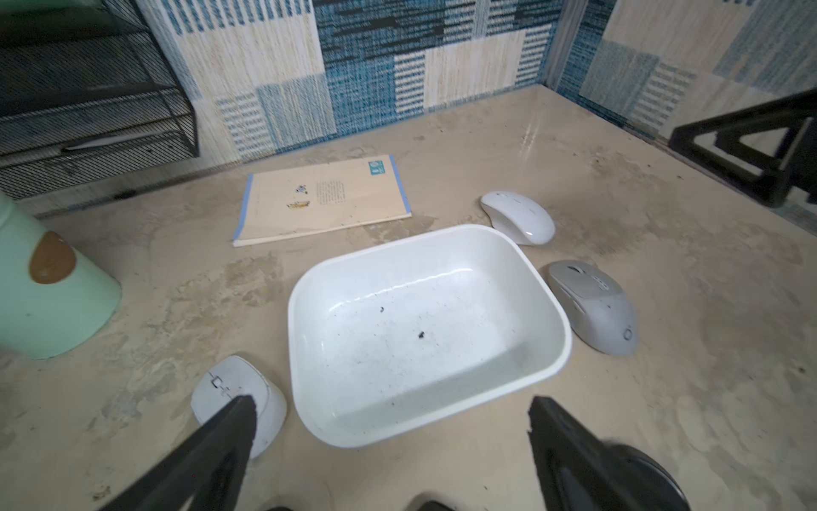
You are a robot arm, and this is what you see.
sideways move needed to align with the grey mouse at (x=591, y=297)? Round it.
right 21 cm
Would you need to slide right to line up with the shallow white plastic storage box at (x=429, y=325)? Yes or no?
yes
I need to know whether the white mouse at (x=520, y=219) is less than 45 cm from the hand's fingertips. Yes or no?
yes
what depth is the grey mouse at (x=591, y=297) at
Round it.
30 cm
